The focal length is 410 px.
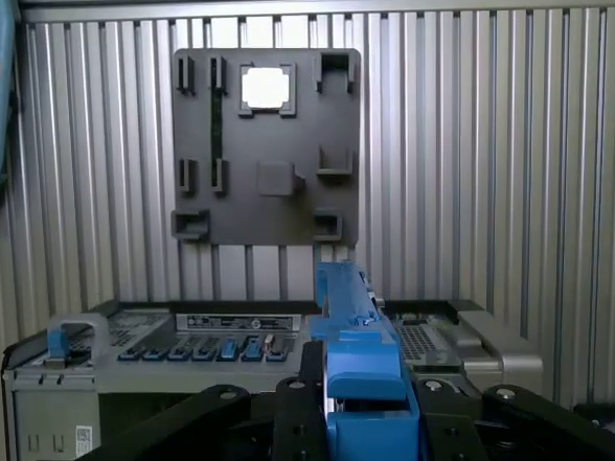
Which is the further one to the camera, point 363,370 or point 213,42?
point 213,42

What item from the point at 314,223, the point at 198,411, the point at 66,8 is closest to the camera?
the point at 198,411

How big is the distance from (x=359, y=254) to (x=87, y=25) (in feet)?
1.320

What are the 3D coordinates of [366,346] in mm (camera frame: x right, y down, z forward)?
(15, 29, 102)

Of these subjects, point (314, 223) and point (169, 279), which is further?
point (169, 279)

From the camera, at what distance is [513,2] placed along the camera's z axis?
44.0 cm

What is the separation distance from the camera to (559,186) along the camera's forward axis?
45.1 cm

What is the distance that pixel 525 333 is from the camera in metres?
0.464

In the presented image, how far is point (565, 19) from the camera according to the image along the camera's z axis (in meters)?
0.444

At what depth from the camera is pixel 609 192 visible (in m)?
0.449

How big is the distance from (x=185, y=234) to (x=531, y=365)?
340 millimetres

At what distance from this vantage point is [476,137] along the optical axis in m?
0.452

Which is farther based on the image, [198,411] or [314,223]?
[314,223]

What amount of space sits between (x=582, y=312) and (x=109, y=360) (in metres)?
0.496

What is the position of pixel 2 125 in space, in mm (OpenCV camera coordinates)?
(-327, -112, 445)

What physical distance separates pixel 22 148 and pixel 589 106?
0.647 metres

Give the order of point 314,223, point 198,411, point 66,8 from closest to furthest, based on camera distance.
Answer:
point 198,411, point 314,223, point 66,8

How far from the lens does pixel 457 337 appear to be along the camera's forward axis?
367mm

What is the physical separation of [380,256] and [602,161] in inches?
10.73

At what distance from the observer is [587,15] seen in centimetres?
43.8

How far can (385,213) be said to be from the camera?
0.463m

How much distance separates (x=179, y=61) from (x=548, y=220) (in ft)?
1.452

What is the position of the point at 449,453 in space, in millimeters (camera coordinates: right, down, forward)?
(26, 41, 75)
